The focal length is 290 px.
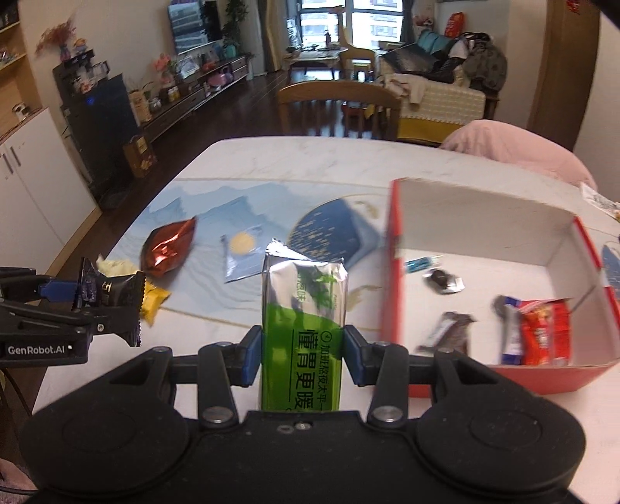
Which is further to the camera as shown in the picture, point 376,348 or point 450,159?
point 450,159

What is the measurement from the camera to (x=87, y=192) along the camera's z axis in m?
1.61

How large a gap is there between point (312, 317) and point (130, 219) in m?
2.00

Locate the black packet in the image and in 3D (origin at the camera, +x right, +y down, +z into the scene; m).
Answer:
(112, 295), at (-0.138, 0.021, 0.173)

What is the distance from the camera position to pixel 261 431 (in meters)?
0.05

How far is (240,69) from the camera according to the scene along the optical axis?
11.209 feet

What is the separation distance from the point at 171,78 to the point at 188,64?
53.7cm

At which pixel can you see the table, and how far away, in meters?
[310, 159], 0.548 meters

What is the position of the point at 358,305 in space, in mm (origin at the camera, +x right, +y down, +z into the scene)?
(61, 47, 331)

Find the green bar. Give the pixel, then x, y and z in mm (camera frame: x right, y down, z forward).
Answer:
[302, 333], at (-1, 30, 125)

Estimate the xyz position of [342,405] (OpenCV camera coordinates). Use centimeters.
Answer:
(3.6, 13.7, 25.7)

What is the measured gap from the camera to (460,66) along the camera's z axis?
1421 millimetres

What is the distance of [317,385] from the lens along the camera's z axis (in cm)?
12.1

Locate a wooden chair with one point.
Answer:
(337, 101)

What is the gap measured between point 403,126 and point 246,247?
1.80 m

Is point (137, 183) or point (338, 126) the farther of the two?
point (338, 126)

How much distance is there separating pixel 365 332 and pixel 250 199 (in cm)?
30.0

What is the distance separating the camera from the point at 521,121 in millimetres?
1481

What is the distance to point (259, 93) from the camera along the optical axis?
324.5cm

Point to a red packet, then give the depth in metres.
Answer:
(546, 333), 0.220 metres

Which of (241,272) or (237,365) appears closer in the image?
(237,365)

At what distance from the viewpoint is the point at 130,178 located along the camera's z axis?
202.3 centimetres
